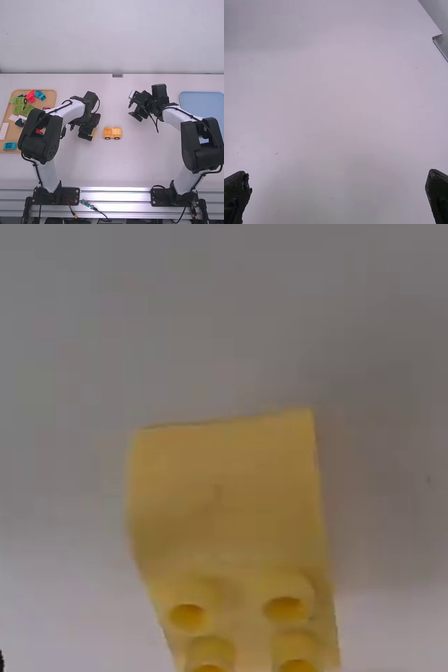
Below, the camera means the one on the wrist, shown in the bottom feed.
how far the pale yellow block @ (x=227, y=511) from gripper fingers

roughly 2.8 centimeters

